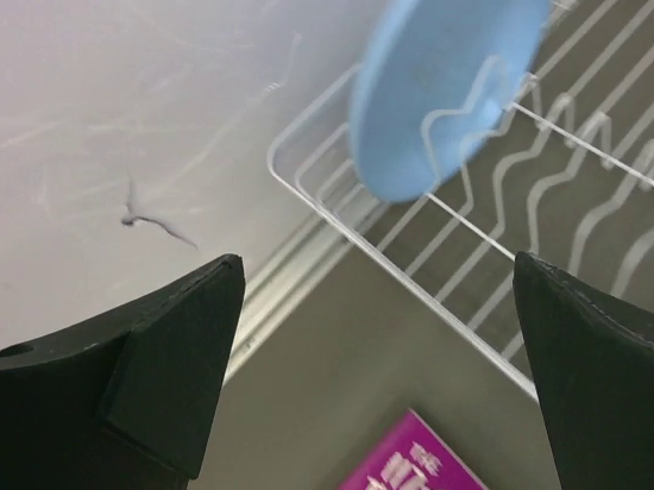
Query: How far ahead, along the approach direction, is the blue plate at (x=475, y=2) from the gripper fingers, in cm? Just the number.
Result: 21.6
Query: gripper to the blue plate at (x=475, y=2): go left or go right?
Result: right
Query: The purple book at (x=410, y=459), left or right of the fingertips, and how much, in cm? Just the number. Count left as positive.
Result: -2.3
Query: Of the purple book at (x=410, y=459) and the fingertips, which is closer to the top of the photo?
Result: the fingertips
